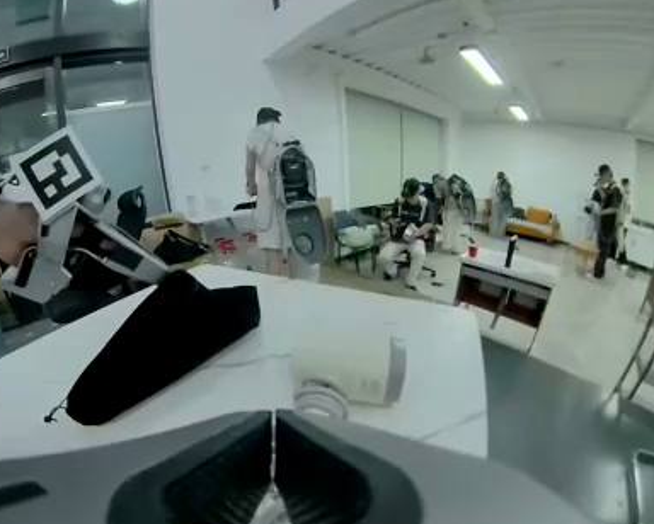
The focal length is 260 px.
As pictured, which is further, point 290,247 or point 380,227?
point 380,227

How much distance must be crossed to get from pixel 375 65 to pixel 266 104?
76.79 inches

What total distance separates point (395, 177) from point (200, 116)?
11.593 ft

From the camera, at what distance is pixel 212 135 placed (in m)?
2.256

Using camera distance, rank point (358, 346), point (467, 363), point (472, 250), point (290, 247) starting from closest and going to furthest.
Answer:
point (358, 346) < point (467, 363) < point (472, 250) < point (290, 247)

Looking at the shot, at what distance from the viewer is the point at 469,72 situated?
129.65 inches

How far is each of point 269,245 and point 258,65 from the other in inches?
82.70

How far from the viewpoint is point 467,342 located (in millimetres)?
367

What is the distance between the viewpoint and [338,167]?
3496mm

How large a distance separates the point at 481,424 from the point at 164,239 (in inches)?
84.50

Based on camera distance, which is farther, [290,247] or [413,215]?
[413,215]

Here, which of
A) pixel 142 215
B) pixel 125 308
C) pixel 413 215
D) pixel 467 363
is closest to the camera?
pixel 467 363

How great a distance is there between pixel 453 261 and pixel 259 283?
394.8 centimetres

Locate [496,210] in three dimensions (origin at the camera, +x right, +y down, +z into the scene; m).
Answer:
(3.685, -1.142, 5.248)

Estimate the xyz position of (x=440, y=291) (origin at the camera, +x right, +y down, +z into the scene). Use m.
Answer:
(1.304, 0.325, 2.904)

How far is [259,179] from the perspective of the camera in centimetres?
182.6

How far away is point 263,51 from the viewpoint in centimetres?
237.8

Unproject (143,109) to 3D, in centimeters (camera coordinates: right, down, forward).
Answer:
(-174.8, -159.2, 197.2)

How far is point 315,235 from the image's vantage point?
1934 millimetres

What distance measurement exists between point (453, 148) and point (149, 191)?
6.064m

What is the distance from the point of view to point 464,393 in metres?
0.272

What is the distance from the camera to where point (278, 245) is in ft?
6.339

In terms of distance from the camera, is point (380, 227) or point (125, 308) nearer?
point (125, 308)
